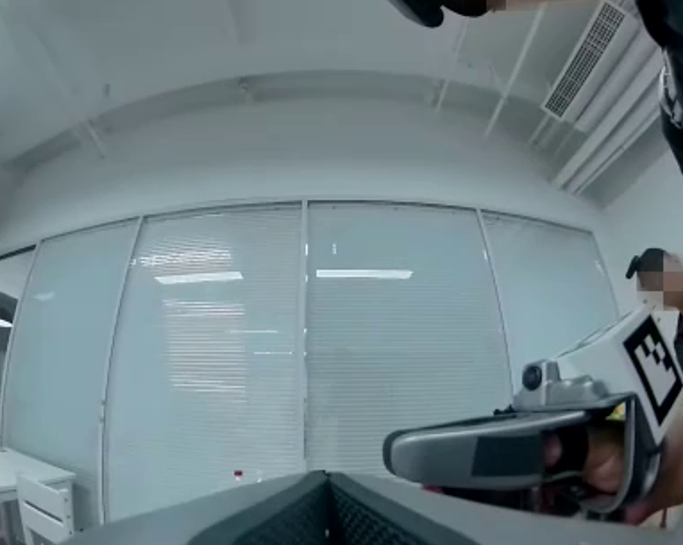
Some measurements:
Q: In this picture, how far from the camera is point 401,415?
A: 1.16 m
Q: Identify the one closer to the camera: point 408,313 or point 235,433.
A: Point 235,433
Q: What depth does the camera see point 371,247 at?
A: 1.60 m
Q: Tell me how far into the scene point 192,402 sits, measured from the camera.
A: 1.13 m
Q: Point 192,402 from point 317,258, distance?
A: 1.04 m
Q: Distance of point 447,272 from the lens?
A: 1.55 m
